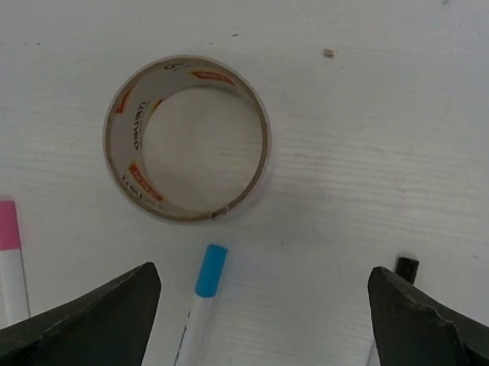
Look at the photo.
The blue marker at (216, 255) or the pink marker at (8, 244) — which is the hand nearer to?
the blue marker

